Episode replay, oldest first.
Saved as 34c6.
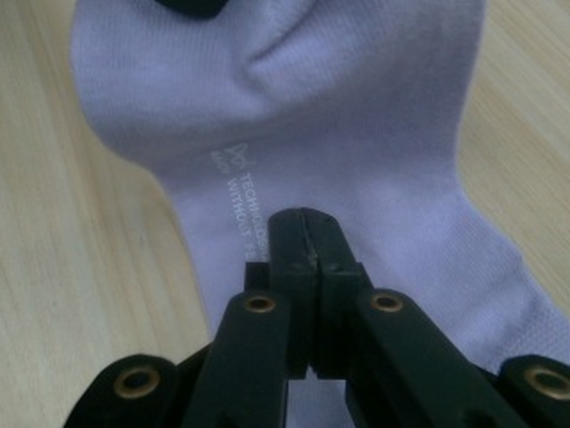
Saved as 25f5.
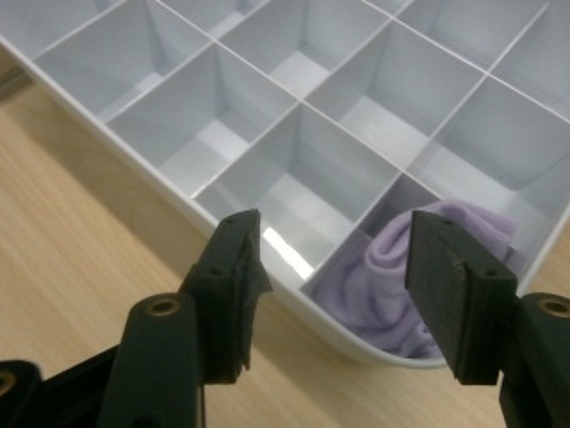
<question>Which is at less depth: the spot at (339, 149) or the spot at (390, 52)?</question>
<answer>spot at (339, 149)</answer>
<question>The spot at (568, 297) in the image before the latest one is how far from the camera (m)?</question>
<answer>0.115</answer>
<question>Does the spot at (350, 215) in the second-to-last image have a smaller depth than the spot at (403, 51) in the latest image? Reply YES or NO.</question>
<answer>YES.</answer>
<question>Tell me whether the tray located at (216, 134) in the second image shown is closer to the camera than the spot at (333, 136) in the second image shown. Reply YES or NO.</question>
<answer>NO.</answer>
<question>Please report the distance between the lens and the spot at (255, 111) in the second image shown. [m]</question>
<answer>0.237</answer>
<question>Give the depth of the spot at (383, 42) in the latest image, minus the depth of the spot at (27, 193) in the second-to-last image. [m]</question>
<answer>0.105</answer>
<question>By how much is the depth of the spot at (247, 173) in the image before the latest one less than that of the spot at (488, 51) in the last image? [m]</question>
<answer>0.155</answer>
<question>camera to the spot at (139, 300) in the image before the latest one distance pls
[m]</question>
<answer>0.113</answer>
